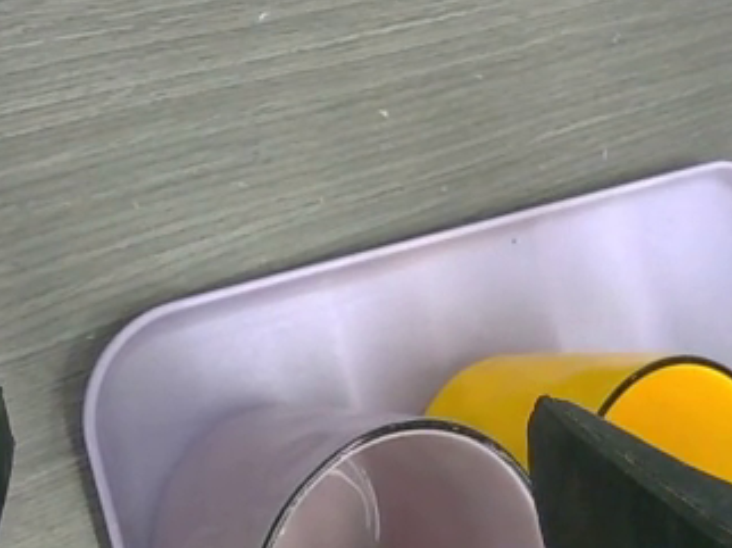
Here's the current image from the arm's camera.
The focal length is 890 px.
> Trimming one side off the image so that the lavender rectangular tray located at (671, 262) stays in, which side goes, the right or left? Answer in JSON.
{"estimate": "left"}
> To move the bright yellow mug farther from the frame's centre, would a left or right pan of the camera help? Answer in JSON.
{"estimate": "left"}
